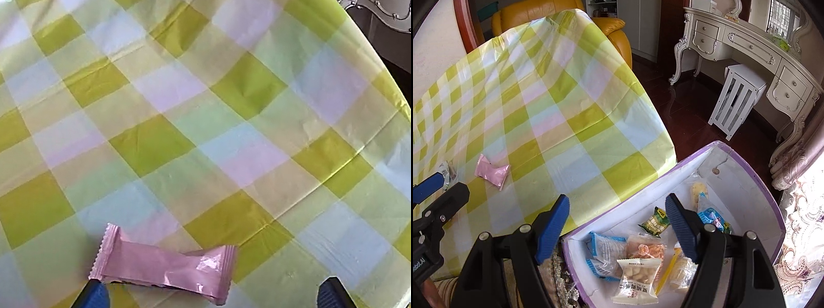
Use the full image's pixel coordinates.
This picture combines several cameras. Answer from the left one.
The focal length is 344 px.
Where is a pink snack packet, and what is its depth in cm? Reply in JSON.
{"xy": [165, 270], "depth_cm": 19.0}
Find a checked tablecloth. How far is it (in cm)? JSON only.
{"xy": [113, 94], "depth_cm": 31.7}
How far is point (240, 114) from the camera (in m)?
0.310
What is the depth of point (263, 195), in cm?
25.5
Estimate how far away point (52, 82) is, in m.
0.323
